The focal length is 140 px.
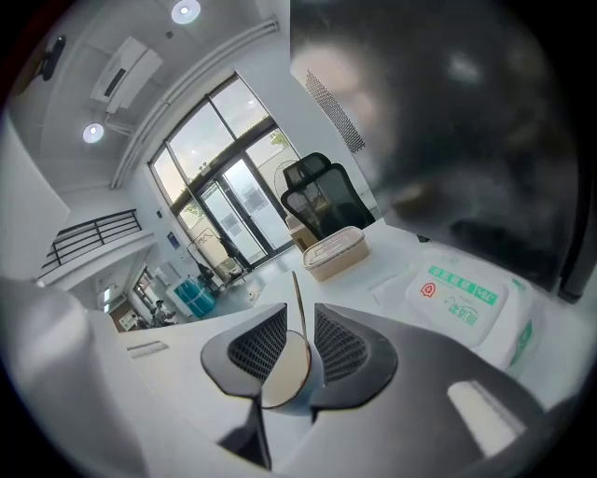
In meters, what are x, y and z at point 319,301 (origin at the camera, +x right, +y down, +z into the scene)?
(0.040, 0.134, 0.271)

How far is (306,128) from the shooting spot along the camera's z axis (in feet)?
7.594

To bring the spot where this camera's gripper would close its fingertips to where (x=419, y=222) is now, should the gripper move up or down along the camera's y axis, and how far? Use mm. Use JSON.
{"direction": "up", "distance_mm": 76}

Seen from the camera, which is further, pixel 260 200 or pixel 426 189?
pixel 260 200

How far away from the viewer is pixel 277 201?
3.033 metres

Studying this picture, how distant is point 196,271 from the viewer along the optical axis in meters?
3.284

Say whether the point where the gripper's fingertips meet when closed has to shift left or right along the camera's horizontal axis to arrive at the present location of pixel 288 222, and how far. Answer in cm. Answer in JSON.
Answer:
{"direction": "left", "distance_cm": 20.7}

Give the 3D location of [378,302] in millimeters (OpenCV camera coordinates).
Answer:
(113, 96, 177)

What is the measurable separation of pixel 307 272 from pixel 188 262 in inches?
165.45

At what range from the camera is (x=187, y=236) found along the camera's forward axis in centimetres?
326.0

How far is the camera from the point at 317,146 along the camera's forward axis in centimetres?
241.1

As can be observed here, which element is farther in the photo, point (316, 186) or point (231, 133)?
point (231, 133)

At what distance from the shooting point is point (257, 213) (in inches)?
123.31

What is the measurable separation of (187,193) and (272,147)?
8.002ft

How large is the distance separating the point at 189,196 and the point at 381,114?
13.642 feet

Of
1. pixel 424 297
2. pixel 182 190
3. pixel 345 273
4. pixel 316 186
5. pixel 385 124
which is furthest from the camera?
pixel 182 190

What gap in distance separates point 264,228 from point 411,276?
322.9 cm

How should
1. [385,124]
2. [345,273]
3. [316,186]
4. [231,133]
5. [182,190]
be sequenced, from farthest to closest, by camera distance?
[182,190] > [231,133] > [316,186] > [345,273] > [385,124]

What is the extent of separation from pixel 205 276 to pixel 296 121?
4226 mm

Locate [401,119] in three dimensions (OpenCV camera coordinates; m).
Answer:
(0.127, -0.145, 0.122)

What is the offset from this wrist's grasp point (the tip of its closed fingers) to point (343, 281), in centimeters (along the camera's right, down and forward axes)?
(10.0, 4.4, 17.7)

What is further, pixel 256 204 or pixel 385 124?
pixel 256 204

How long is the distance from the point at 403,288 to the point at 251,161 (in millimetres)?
3353

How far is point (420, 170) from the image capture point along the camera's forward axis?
0.485 feet

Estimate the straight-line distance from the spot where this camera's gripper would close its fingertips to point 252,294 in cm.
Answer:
267.3

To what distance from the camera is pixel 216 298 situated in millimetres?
3232

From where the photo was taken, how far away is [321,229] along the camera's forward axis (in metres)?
0.905
